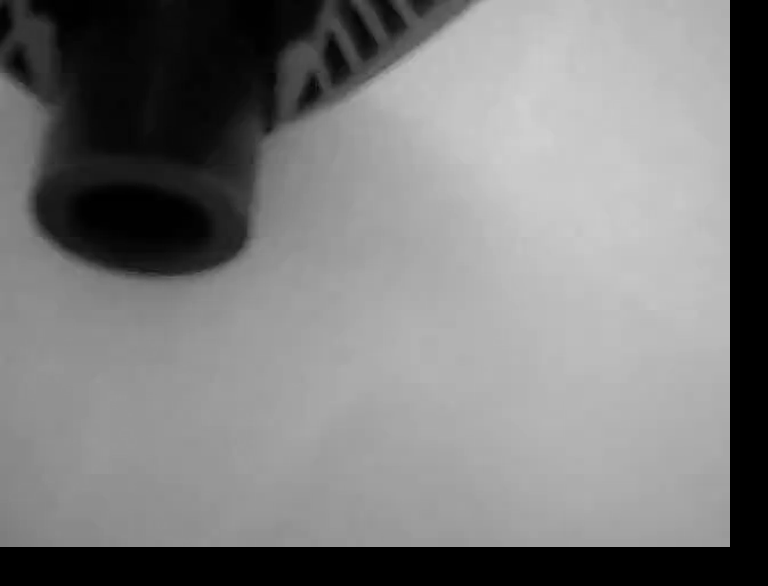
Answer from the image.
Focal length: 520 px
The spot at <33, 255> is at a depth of 0.142 metres.
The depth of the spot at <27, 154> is 0.130 metres.
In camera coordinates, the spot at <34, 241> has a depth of 0.140 metres.
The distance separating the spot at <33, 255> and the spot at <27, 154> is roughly 0.029 metres.
